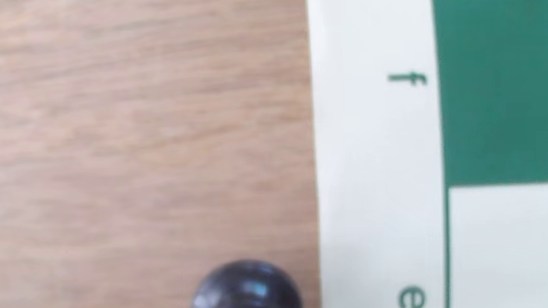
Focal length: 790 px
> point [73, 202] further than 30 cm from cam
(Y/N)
N.
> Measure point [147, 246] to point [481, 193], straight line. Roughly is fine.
Roughly 6 cm.
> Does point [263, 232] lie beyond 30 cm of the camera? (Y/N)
N.
